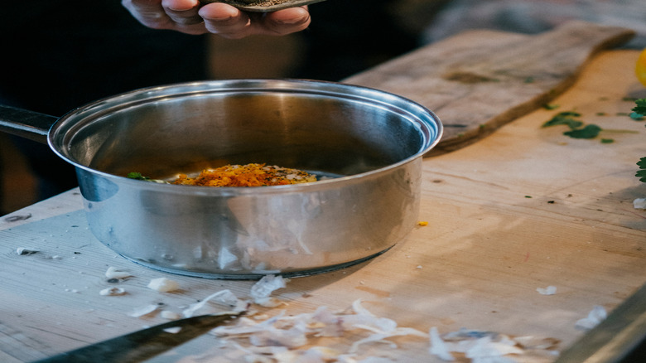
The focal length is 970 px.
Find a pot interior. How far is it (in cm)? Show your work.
Pixel: (245, 130)
Edges: (50, 133), (437, 123)
Span in the image = sqrt((437 - 50)**2 + (133 - 123)**2) = 387 px
Physical span ~ 22.0 cm
Distance = focal length * physical span / span in the image = 970 * 22.0 / 387 = 55.1 cm
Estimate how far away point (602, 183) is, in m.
0.540
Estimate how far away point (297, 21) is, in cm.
58.5
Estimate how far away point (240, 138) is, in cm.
56.7
